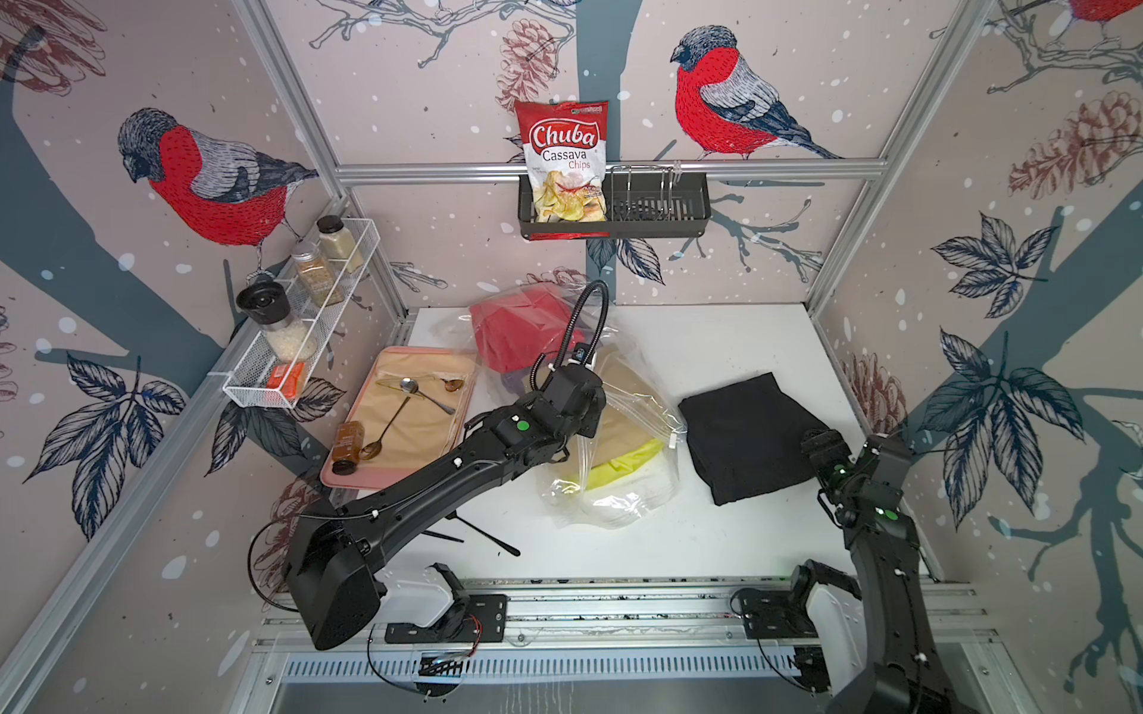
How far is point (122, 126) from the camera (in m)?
0.543
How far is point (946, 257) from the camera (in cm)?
81.0
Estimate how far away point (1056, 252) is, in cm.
62.7
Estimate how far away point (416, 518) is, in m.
0.450
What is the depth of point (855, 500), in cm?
60.6
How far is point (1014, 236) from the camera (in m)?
0.685
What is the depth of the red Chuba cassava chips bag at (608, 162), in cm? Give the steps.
Endpoints: (606, 221), (609, 102)
Actual size ≈ 22.7 cm
Apparent size = √((609 - 606)² + (221 - 102)²) = 119 px
Focal length ≈ 430 px
Depth = focal length · actual size / apparent size = 430 · 22.7 / 119 = 82.0 cm
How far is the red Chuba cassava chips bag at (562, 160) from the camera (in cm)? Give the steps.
Endpoints: (562, 100), (562, 221)
Actual size ≈ 22.7 cm
Apparent size = 221 - 100 = 121 px
Depth = focal length · actual size / apparent size = 430 · 22.7 / 121 = 80.7 cm
